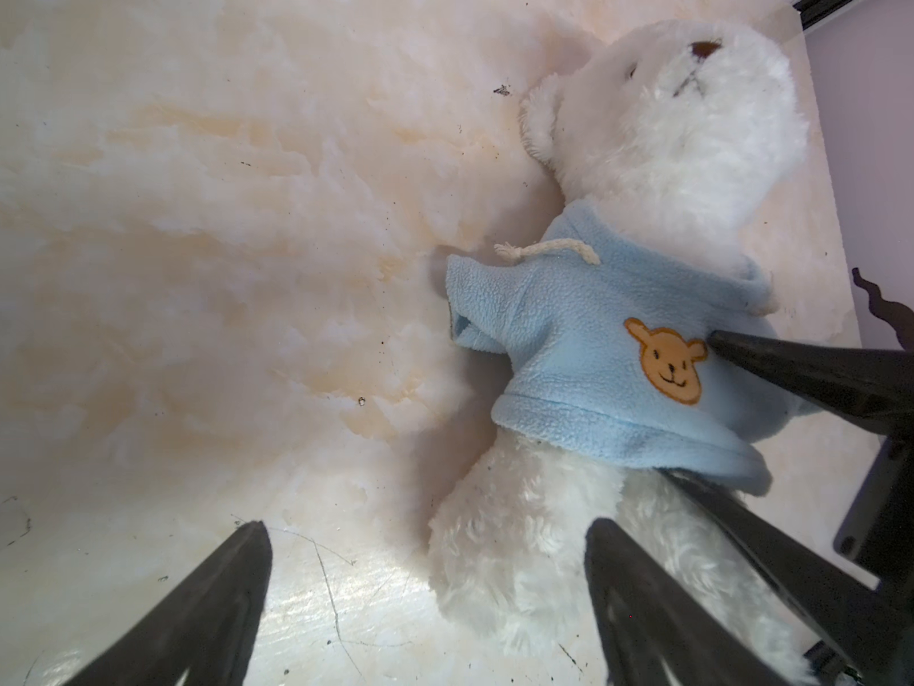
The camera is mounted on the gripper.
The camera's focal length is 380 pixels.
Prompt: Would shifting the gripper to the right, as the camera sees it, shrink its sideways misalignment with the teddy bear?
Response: yes

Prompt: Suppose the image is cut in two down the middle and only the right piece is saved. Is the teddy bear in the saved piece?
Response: yes

